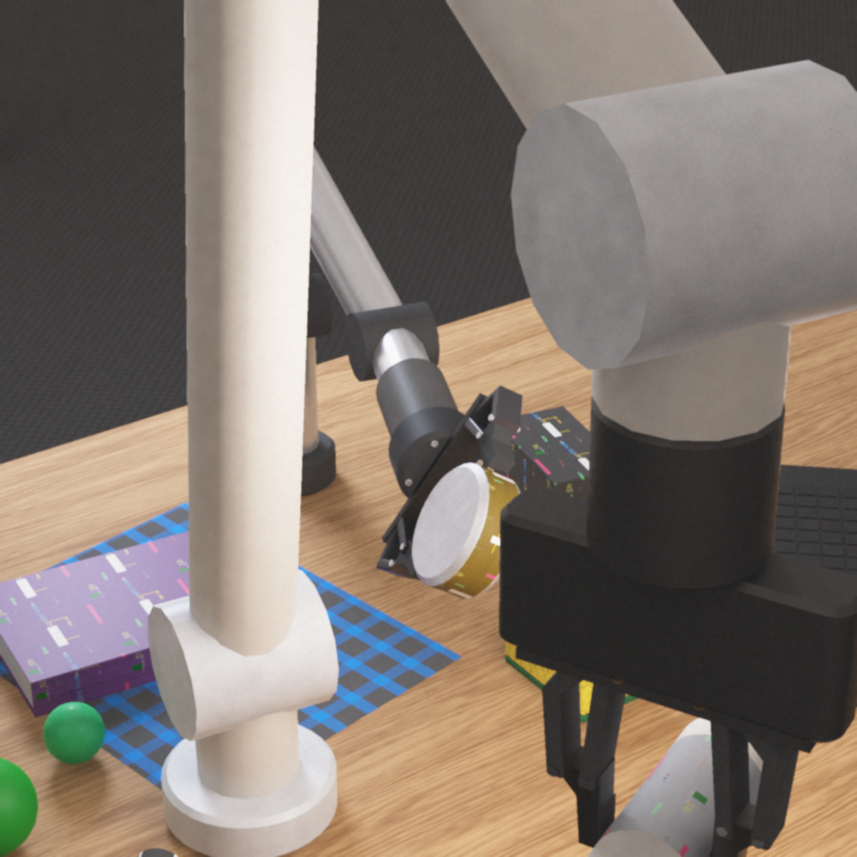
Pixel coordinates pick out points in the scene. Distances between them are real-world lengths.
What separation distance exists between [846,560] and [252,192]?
2.422 ft

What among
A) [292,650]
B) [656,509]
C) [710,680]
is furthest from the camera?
[292,650]

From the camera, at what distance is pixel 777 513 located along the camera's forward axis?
165.6 centimetres

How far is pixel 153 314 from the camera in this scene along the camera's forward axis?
3.726 meters

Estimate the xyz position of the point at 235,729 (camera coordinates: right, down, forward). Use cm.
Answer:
(-12.5, 19.4, 127.3)

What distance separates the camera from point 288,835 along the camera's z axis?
4.242 ft

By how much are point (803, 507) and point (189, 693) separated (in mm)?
640

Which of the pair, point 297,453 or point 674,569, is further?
point 297,453

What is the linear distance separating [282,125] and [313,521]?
0.692 meters

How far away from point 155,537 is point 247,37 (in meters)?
0.736

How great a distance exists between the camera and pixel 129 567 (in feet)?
5.100

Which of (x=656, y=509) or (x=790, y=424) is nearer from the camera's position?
(x=656, y=509)

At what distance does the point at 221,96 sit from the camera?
100.9 cm

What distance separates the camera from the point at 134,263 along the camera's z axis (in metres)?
3.931

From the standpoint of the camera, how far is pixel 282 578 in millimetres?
1217

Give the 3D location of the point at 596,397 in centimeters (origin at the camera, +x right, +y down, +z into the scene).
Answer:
(6.0, -1.1, 70.1)

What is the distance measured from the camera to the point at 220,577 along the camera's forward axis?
47.35 inches
